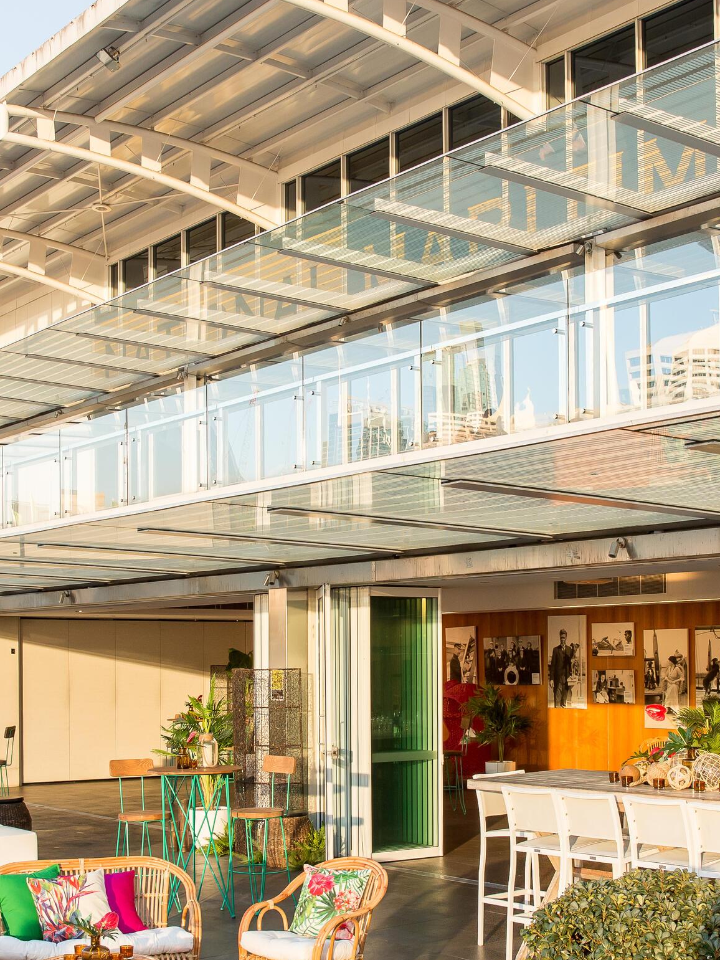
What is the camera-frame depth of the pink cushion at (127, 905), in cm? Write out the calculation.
Edge pixels: (118, 871), (131, 932)
True span across the line of sight ≈ 33.2 cm
Span in the image = √((131 − 118)² + (932 − 871)²) = 62 px
Focal length ≈ 1320 px
Distance from the camera = focal length × true span / span in the image = 1320 × 33.2 / 62 = 706.8 cm
